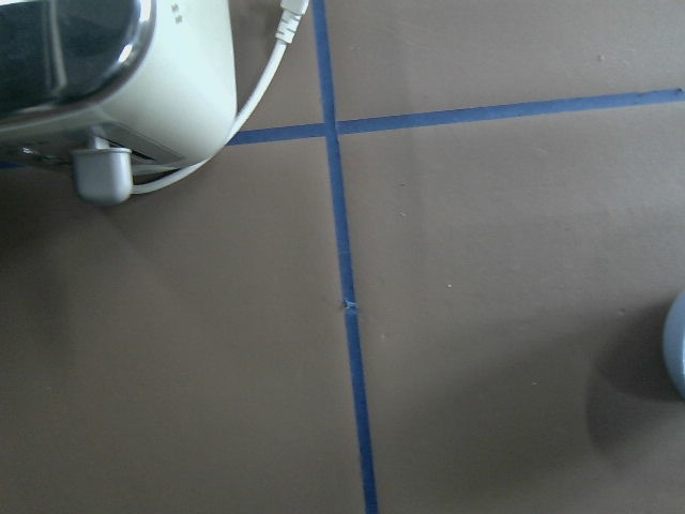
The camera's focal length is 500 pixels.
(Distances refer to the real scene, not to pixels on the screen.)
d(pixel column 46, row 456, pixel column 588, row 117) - 20 inches
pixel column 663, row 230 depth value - 15 inches
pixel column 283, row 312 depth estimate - 15 inches
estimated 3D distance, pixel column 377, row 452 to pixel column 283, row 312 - 5 inches
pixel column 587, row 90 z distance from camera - 15 inches
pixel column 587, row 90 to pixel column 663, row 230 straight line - 5 inches
